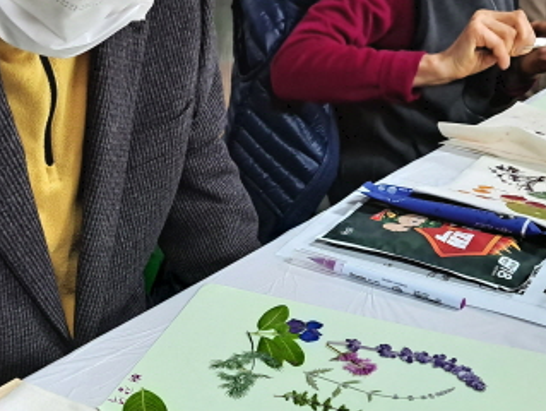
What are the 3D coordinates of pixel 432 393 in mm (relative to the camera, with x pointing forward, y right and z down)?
(739, 128, 153)

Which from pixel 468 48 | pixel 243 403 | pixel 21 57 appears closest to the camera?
pixel 243 403

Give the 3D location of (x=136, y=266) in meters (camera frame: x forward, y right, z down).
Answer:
(1.02, -0.16, 0.07)

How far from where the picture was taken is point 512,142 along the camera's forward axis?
127 centimetres

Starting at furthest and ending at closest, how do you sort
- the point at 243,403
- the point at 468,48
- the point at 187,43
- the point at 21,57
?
the point at 468,48
the point at 187,43
the point at 21,57
the point at 243,403

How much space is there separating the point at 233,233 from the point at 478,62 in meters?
0.58

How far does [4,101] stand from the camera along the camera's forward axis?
785 millimetres

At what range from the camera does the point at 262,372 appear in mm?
744

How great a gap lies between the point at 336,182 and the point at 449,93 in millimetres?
266

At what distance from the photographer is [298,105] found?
1688mm

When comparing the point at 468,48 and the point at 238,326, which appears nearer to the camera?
the point at 238,326

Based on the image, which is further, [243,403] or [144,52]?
[144,52]

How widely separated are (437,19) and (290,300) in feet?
3.33

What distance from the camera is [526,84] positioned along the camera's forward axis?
6.35 ft

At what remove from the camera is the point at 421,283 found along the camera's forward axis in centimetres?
91

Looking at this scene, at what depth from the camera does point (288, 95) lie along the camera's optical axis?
165cm

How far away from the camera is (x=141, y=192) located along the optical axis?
100 centimetres

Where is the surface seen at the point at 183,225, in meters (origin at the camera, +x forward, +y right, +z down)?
(1.15, -0.12, 0.03)

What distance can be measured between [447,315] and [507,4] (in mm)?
1231

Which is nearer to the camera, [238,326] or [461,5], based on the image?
[238,326]

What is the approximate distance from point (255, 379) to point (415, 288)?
0.23 m

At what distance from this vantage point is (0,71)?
0.83 m

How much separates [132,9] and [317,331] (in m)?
0.33
